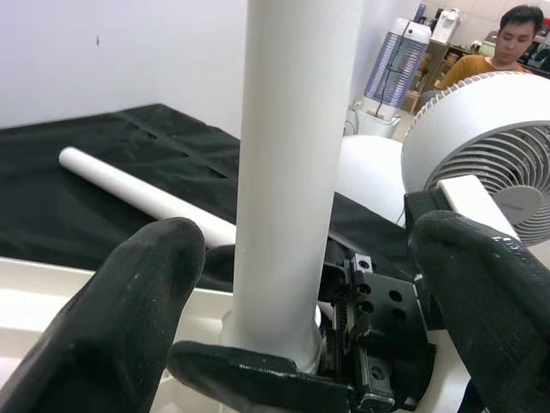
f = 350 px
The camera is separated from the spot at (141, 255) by 2.8 inches.
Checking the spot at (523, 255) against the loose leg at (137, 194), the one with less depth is the spot at (523, 255).
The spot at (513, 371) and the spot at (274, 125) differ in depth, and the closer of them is the spot at (513, 371).
